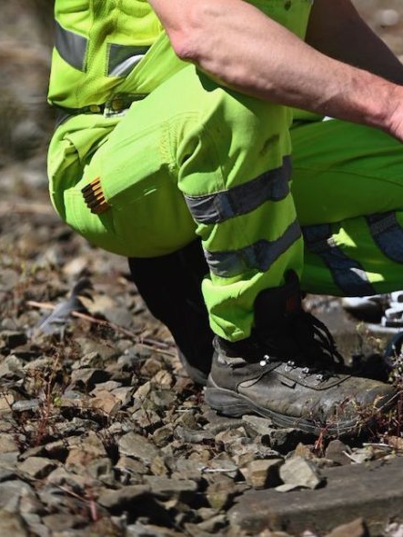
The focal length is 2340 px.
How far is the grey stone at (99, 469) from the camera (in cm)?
528.1
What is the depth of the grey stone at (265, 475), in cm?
527.7
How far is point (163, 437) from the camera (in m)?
6.00
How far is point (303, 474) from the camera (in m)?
5.18
